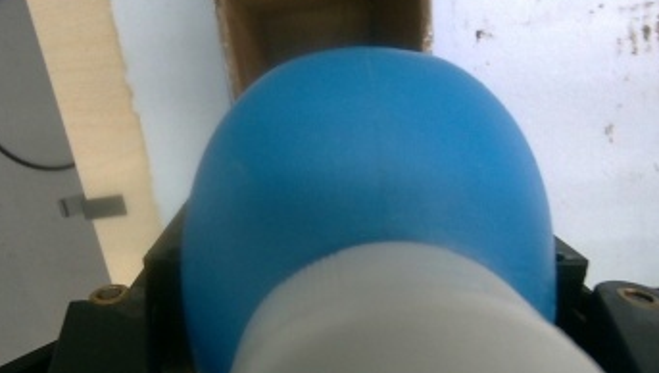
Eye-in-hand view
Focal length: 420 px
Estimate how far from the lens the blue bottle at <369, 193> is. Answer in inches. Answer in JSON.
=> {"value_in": 2.9}
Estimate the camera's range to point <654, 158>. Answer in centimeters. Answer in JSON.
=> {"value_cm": 39.0}
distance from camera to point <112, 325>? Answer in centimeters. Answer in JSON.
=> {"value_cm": 7.0}
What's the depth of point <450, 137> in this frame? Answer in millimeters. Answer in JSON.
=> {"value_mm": 79}
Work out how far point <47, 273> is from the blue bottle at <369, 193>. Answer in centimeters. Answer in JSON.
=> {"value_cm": 134.4}
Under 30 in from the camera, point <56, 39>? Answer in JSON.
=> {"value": true}
